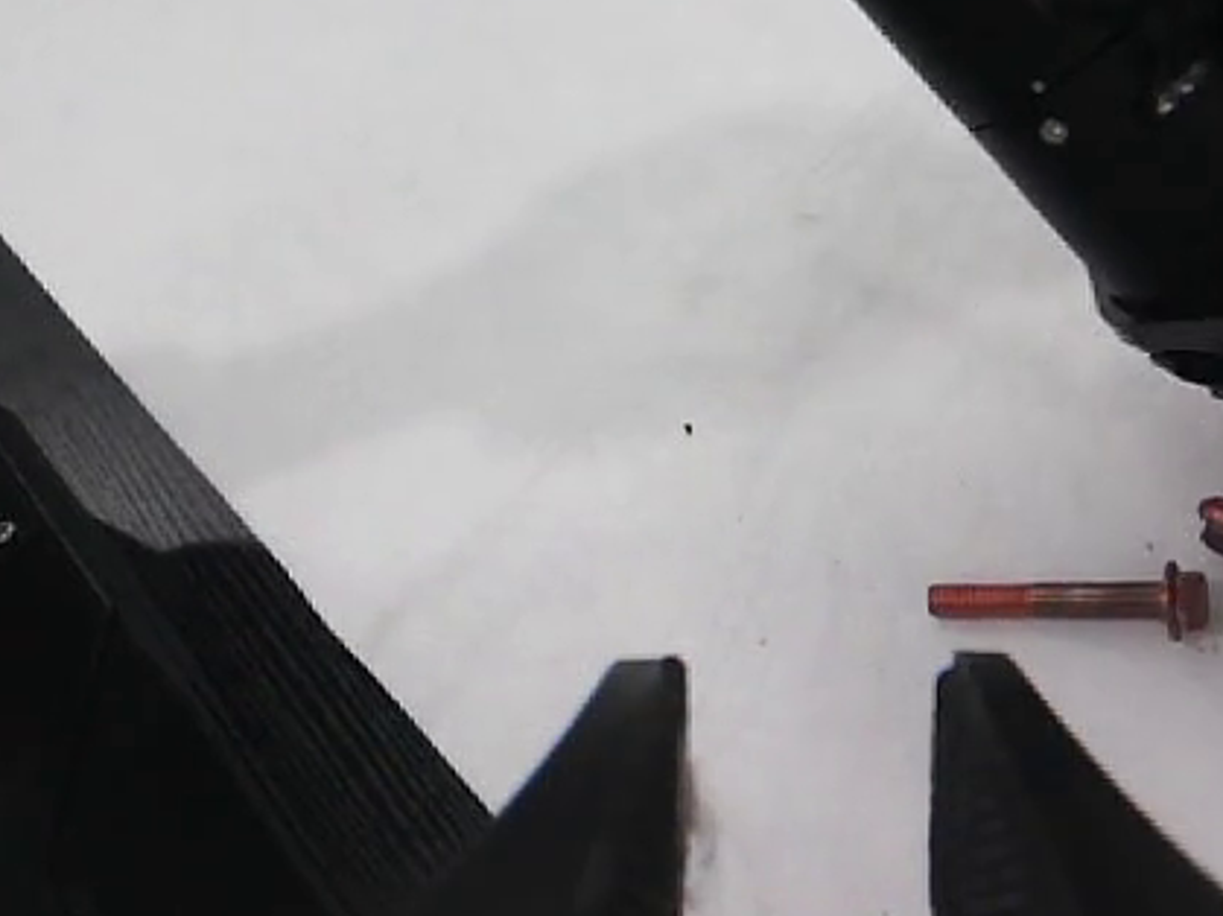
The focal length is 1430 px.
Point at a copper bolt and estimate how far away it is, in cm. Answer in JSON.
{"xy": [1174, 602], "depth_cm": 36.6}
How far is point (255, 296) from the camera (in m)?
0.521
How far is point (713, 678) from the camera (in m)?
0.404
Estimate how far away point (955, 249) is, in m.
0.446
